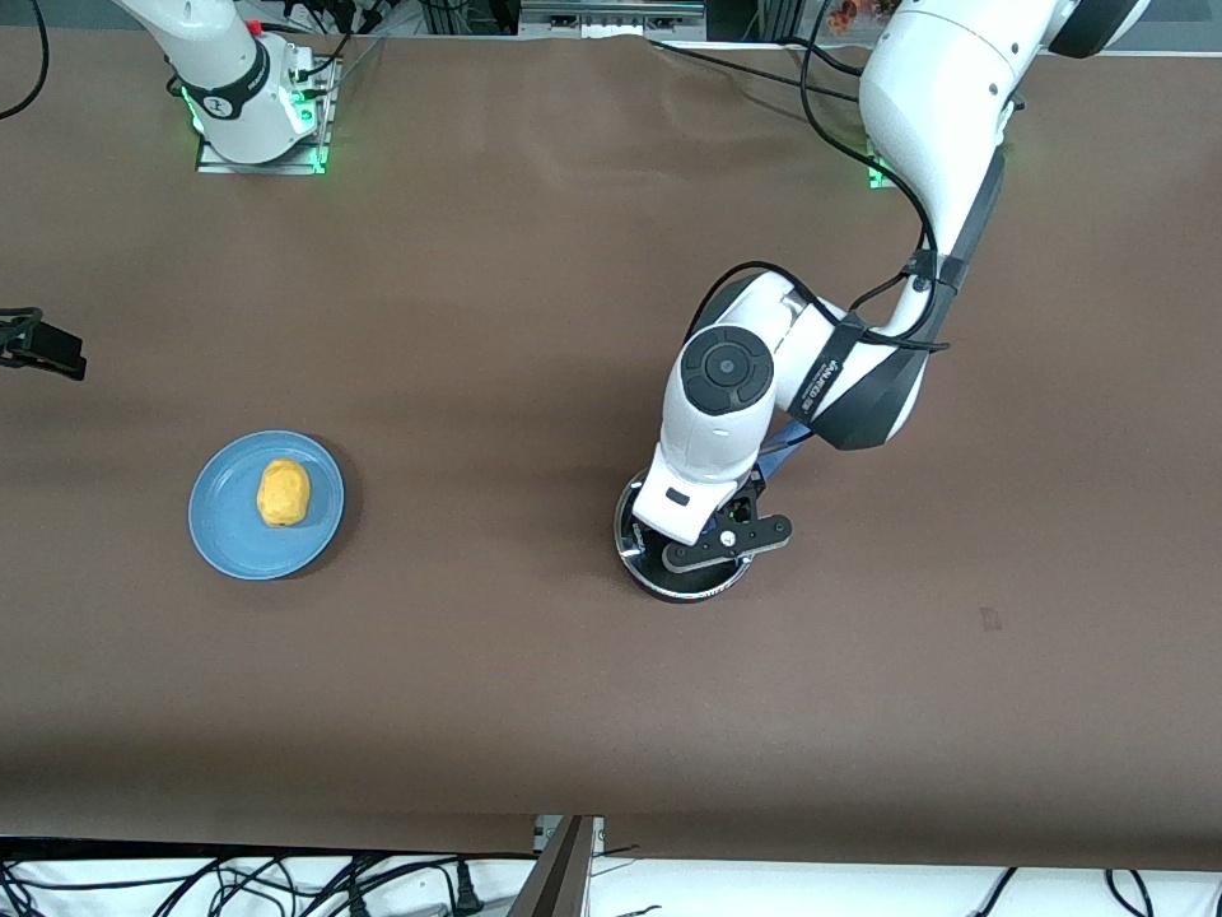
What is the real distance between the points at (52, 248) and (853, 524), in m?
1.204
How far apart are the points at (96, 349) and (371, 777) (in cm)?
70.9
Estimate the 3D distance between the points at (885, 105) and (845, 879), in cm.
82.0
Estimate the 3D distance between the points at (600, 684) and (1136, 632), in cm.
67.2
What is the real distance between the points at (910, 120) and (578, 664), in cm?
69.5
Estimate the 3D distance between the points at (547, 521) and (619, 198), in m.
0.498
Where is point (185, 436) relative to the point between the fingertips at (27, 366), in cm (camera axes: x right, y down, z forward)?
-4.6, 5.2, 38.2
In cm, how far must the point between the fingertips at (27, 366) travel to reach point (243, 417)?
39.3
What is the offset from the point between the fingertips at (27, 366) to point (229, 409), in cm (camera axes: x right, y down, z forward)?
0.8, 1.5, 39.6
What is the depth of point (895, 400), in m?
0.640
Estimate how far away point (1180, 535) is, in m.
1.078
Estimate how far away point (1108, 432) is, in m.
1.119
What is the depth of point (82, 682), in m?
1.016
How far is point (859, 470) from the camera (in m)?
1.102
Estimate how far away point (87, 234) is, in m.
1.221
